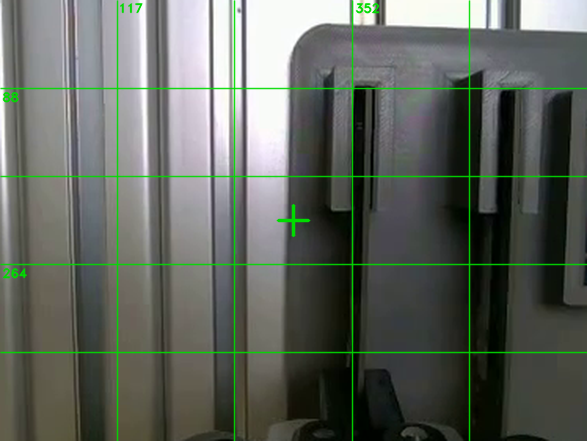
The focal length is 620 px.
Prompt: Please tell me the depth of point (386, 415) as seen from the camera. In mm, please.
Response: 125

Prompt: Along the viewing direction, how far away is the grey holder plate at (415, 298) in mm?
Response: 173

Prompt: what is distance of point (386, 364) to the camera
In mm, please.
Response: 174

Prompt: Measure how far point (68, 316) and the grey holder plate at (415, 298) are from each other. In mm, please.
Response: 99

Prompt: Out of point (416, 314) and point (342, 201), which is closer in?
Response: point (342, 201)

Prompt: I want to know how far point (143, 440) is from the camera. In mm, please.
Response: 181

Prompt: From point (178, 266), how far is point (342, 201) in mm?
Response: 56

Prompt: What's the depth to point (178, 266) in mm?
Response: 178

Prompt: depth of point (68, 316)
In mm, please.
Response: 177

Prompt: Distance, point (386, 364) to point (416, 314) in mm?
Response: 16

